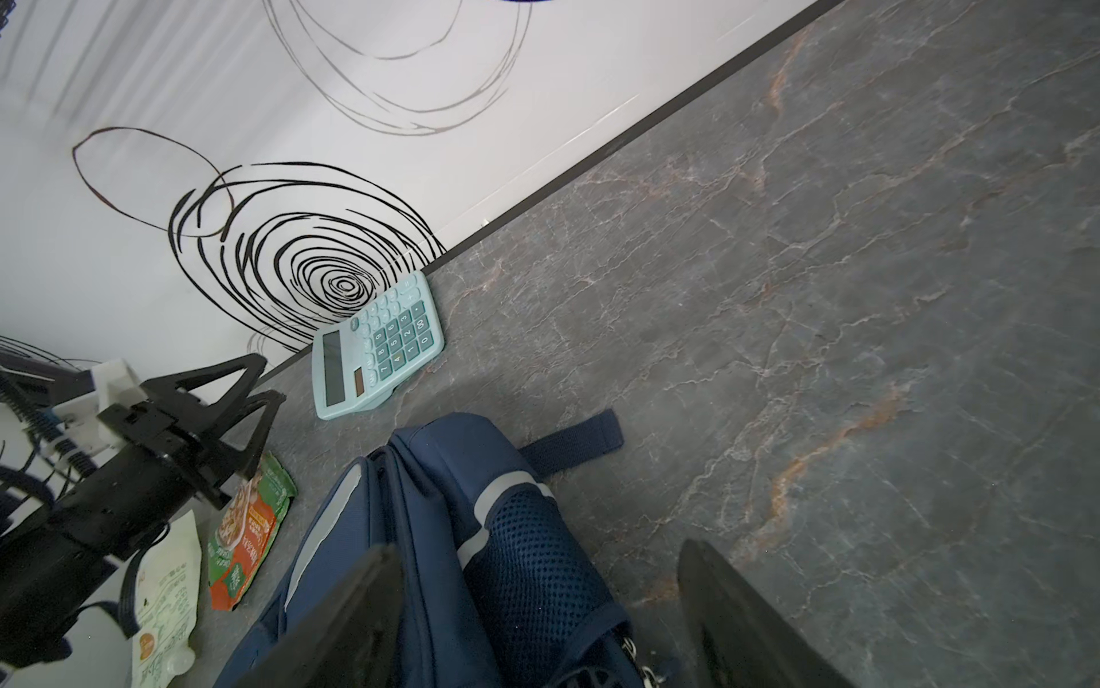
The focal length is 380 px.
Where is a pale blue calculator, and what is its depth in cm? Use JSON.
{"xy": [372, 350], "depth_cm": 41.2}
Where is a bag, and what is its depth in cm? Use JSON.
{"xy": [513, 614], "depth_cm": 18.0}
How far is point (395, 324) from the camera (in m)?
0.411
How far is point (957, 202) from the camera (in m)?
0.209
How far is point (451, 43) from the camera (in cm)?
31.7
